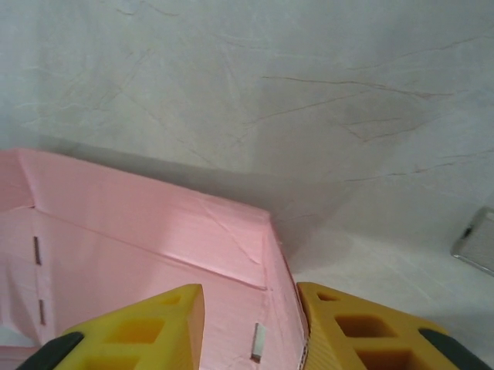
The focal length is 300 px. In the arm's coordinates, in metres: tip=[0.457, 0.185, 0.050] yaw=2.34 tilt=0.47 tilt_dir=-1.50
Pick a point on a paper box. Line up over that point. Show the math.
Paper box: at (140, 232)
Spot straight below the gripper: (273, 265)
Error right in the image ≈ -0.070 m
Error up in the image ≈ 0.004 m
Image right, in the arm's axes = (cos(yaw), sin(yaw)) = (cos(2.34), sin(2.34)) = (-0.696, 0.718)
Image up, in the arm's axes = (-sin(yaw), cos(yaw)) = (-0.718, -0.696)
Move = error right × image right + error up × image up = -0.070 × (-0.696, 0.718) + 0.004 × (-0.718, -0.696) = (0.046, -0.053) m
Target = tip + move = (0.457, 0.185) + (0.046, -0.053) = (0.503, 0.132) m
Distance to move = √(0.046² + (-0.053)²) = 0.070 m
Already lined up (within 0.02 m)? 0.070 ≥ 0.02, so no
